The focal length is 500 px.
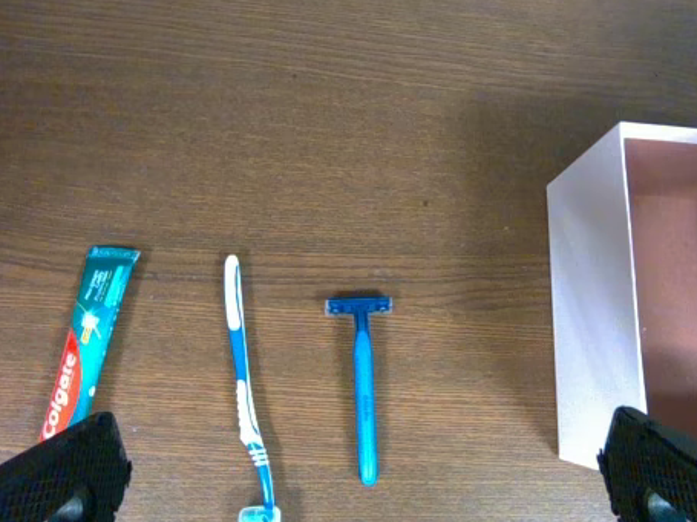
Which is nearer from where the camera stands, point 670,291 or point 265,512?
point 265,512

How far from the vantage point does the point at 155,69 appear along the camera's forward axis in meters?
0.367

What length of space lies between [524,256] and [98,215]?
291mm

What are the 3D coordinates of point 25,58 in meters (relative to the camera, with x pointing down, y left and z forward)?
(-0.145, 0.232, 0.364)

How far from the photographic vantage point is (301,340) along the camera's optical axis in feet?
1.056

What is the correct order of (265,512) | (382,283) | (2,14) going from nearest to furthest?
(265,512) < (382,283) < (2,14)

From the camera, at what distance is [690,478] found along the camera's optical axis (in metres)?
0.069

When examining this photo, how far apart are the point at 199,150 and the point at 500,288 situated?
23.0cm

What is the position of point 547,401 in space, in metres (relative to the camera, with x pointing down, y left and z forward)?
(0.093, -0.131, 0.320)

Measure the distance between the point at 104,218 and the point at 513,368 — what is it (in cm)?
28.9

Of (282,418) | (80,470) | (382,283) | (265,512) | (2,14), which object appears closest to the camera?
(80,470)

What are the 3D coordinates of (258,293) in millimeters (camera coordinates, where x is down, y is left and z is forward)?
(21, 59, 329)

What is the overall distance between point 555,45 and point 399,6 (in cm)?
13.0

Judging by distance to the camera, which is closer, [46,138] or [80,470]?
[80,470]

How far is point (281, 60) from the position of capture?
0.376 metres

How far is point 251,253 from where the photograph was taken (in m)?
0.335

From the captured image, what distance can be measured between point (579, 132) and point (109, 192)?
0.345m

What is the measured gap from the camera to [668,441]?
0.075m

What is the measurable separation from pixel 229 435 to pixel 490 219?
226 millimetres

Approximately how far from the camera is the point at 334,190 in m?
0.351

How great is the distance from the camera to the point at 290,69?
37.4cm

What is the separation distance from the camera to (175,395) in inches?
12.17
